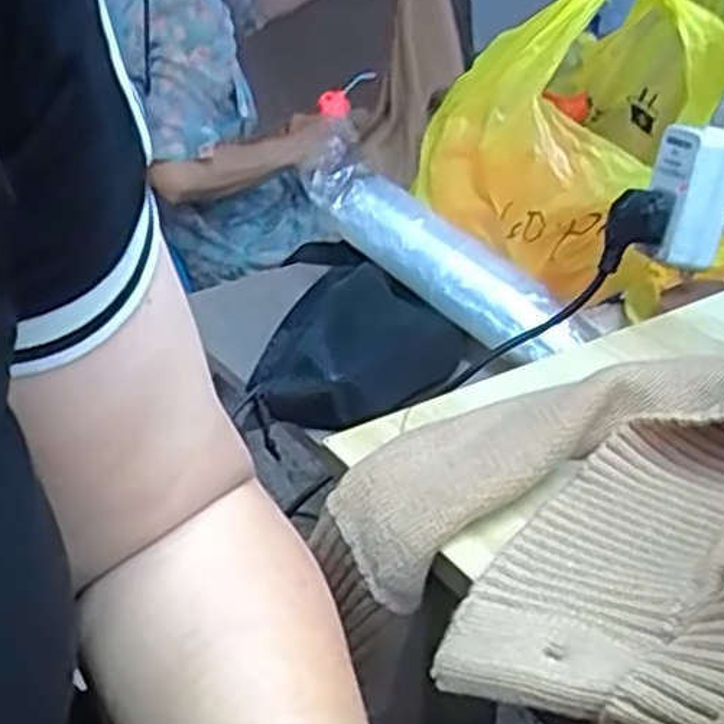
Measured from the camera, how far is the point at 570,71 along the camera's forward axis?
910 mm

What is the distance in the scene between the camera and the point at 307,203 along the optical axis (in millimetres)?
1464

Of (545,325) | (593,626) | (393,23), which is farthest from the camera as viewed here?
(393,23)

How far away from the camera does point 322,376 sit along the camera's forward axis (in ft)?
2.37

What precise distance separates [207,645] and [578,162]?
0.60m

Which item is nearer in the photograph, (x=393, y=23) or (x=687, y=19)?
(x=687, y=19)

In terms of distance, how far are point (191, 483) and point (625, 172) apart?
54.7 centimetres

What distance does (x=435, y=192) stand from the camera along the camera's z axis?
0.90 metres

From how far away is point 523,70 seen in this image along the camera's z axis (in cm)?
80.8

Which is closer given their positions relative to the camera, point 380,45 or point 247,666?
point 247,666

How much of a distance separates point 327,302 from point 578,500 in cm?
43.1

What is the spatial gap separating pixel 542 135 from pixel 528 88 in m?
0.04

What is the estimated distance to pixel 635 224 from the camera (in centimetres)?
63.1

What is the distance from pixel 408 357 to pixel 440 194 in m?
0.19

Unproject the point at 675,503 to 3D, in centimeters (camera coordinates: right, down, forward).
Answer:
(12.3, 5.5, 36.6)

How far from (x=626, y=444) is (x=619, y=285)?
0.48 m

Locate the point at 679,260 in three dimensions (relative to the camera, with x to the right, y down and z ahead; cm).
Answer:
(21.2, -6.8, 62.8)

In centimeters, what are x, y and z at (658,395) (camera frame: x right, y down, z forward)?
(12.9, 1.4, 40.7)

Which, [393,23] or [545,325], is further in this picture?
[393,23]

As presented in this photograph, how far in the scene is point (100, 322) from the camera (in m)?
0.24

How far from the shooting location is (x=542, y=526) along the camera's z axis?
368 mm

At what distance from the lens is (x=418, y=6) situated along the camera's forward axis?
64.35 inches

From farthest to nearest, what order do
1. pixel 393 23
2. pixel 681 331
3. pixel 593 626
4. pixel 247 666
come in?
1. pixel 393 23
2. pixel 681 331
3. pixel 593 626
4. pixel 247 666
